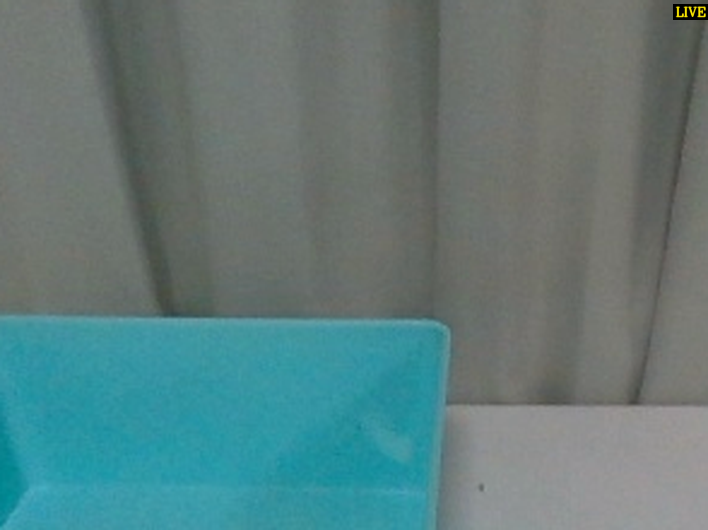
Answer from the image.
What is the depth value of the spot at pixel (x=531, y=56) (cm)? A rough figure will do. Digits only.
48
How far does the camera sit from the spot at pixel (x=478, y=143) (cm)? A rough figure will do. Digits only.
50
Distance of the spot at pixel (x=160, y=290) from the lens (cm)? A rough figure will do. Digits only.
56
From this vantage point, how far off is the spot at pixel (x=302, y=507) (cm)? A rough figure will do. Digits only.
50
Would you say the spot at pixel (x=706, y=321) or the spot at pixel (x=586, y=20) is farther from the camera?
spot at pixel (x=706, y=321)
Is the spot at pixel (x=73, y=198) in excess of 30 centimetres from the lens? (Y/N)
Y.
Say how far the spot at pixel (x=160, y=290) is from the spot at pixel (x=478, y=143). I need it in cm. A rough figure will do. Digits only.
20
